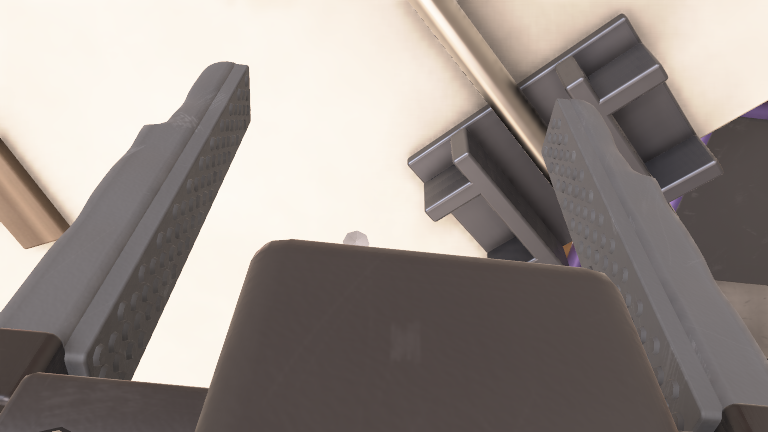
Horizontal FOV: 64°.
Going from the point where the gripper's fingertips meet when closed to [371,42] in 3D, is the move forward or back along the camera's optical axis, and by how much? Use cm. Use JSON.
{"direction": "forward", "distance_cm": 16.0}

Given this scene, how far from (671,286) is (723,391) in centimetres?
2.2

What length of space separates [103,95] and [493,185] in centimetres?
22.7

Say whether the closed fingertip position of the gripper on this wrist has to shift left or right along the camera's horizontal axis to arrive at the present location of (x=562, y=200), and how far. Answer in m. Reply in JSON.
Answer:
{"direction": "right", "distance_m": 0.038}

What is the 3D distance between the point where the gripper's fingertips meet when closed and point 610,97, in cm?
17.2

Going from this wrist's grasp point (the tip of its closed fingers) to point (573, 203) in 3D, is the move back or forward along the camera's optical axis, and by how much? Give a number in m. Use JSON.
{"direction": "back", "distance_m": 0.026}

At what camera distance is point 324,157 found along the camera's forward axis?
1.207 feet

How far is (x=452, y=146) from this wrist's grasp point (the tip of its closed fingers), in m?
0.17

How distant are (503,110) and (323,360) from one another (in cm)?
29.2

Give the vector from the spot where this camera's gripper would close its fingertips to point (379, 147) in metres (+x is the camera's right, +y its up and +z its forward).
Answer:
(-0.007, 0.012, 0.196)

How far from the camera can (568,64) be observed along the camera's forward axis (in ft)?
1.02

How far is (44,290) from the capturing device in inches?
3.41

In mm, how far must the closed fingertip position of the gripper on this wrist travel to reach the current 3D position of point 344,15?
171

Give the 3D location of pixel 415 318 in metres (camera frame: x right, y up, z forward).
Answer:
(0.002, -0.008, 0.045)

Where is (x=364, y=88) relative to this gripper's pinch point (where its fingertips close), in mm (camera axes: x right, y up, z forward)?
(-15, 42, 175)

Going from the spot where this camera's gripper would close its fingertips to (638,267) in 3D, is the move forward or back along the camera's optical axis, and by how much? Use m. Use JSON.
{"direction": "back", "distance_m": 0.060}

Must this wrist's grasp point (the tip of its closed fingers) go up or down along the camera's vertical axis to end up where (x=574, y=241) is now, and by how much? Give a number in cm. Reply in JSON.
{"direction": "down", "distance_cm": 3.5}

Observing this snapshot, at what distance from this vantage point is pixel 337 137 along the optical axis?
360mm

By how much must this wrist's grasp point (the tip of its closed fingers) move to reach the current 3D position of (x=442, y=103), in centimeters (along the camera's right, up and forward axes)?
(2.9, 3.4, 17.8)

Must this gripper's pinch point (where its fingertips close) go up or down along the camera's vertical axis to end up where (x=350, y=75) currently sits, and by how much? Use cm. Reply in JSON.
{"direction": "up", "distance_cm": 4.9}
